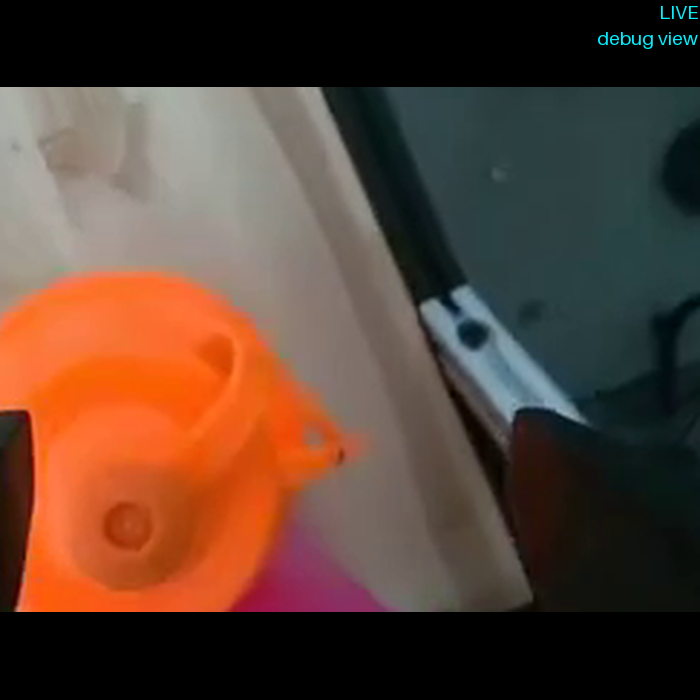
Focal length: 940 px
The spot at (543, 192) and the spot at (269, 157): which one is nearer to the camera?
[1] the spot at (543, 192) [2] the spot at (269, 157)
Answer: [2] the spot at (269, 157)
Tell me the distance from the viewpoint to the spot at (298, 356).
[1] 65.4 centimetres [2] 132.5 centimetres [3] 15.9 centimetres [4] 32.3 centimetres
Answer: [4] 32.3 centimetres
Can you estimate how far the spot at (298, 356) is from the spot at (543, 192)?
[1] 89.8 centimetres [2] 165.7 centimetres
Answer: [1] 89.8 centimetres
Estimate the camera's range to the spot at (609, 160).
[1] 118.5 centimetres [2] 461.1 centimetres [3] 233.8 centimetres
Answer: [1] 118.5 centimetres
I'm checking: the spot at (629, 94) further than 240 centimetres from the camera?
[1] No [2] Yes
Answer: [1] No
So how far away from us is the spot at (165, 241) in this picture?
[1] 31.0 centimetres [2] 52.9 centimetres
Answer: [1] 31.0 centimetres
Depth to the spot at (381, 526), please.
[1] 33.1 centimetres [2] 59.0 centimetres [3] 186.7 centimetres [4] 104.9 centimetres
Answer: [1] 33.1 centimetres
